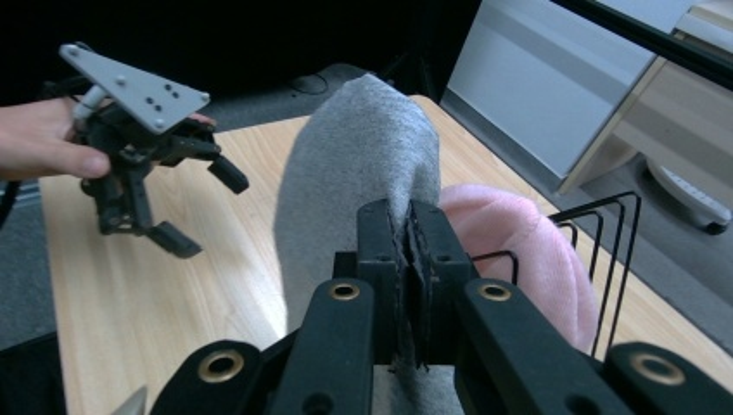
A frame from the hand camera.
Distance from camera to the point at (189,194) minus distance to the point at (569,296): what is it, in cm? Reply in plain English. It's 22.0 cm farther away.
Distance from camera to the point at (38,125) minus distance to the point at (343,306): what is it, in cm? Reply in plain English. It's 21.3 cm farther away.
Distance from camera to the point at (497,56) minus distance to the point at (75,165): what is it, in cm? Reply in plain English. It's 131.8 cm farther away.
